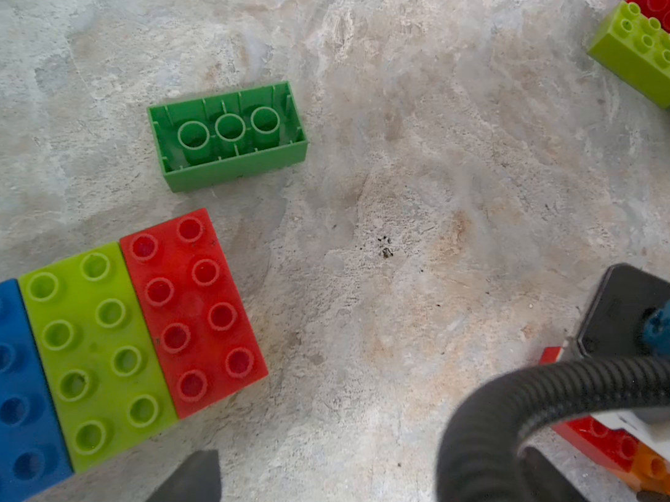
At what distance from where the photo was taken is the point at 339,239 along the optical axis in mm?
201

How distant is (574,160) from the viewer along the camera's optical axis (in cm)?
23.1

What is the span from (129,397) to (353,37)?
195mm

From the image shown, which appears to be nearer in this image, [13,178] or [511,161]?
[13,178]

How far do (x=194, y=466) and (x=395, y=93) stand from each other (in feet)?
0.632

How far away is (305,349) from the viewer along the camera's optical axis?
0.617 feet

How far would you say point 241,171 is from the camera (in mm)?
194

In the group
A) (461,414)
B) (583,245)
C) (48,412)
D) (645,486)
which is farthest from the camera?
(583,245)

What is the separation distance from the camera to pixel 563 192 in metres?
0.226

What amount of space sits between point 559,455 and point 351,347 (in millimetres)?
110

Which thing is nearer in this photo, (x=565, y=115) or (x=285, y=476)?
(x=285, y=476)

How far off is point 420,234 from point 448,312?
1.53 inches

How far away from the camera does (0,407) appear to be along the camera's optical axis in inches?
5.20

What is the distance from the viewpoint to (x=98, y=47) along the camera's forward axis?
20.6 centimetres

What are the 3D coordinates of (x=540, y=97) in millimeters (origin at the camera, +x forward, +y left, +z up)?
(238, -125, 87)

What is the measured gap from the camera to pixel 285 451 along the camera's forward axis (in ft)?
0.584

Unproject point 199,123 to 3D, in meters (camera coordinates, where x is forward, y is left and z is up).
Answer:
(0.182, 0.058, 0.052)

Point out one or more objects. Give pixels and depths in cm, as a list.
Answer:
- red lego brick (194, 307): 15.0 cm
